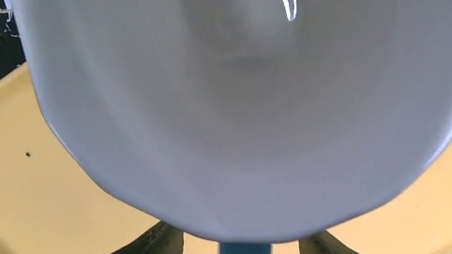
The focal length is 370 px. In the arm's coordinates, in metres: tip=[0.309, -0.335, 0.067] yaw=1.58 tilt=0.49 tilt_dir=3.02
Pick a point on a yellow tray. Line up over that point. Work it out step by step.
Yellow tray: at (22, 204)
Where the gripper would land: (243, 225)
Offset right in the image ≈ -0.116 m
Offset up in the image ≈ -0.014 m (as if seen from straight overhead; perspective puts the point's pixel above the landing spot)
Image right, in the arm's axes = (cos(yaw), sin(yaw)) = (cos(1.58), sin(1.58)) = (-0.009, 1.000)
Image up, in the arm's axes = (-sin(yaw), cos(yaw)) = (-1.000, -0.009)
Move = offset right * image right + offset up * image up = -0.116 * (-0.009, 1.000) + (-0.014) * (-1.000, -0.009) = (0.015, -0.116) m
New position = tip + move = (0.309, -0.335) + (0.015, -0.116) = (0.324, -0.451) m
Length of the move = sqrt(0.015^2 + (-0.116)^2) = 0.117 m
Lined up before moving (within 0.02 m)? 0.117 >= 0.02, so no
